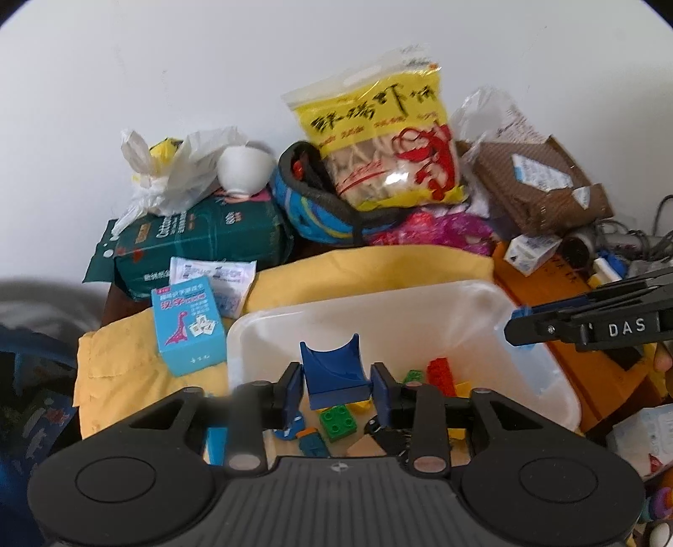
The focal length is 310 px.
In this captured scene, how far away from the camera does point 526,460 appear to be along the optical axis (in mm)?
55

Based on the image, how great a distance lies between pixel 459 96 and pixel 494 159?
202mm

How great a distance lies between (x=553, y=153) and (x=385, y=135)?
368 millimetres

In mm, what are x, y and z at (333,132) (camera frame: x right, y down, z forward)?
(-5, -280, 473)

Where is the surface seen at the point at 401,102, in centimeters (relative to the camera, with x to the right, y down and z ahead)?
(10.8, -32.6, 43.6)

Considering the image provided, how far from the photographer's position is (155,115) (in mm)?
410

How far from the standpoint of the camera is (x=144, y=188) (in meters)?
0.358

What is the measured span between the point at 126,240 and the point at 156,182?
0.379ft

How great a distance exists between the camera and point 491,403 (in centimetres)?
8.6

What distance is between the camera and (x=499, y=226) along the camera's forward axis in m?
0.467

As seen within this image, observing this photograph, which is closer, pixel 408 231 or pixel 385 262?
pixel 385 262

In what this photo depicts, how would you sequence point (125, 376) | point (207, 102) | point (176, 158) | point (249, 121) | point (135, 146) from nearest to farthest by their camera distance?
point (135, 146) → point (125, 376) → point (176, 158) → point (207, 102) → point (249, 121)

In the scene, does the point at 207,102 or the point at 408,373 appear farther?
the point at 207,102

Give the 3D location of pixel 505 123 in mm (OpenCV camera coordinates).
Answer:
(352, -366, 506)

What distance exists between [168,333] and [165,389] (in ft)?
0.237

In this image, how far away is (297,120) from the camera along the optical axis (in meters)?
0.505

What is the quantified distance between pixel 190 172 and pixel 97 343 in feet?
0.918

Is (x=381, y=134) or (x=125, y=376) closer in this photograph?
(x=125, y=376)

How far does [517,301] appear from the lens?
0.435 m

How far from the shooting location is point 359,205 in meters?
0.492

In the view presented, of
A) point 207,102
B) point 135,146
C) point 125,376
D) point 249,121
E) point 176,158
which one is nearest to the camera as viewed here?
point 135,146

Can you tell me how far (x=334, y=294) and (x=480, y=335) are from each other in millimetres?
204

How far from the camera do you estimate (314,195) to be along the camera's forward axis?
0.435m
